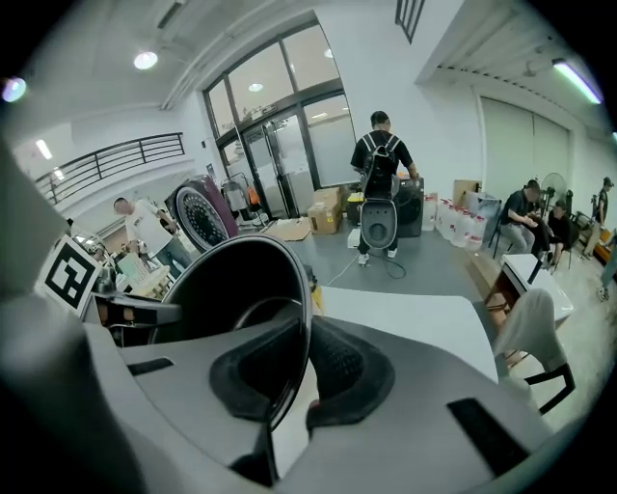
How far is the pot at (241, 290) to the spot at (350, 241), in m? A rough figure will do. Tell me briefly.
Roughly 2.0 metres in a straight line.

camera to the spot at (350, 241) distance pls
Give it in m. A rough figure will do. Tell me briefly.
About 2.0 metres from the camera.

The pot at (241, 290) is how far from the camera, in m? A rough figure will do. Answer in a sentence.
The pot at (241, 290) sits about 0.2 metres away.

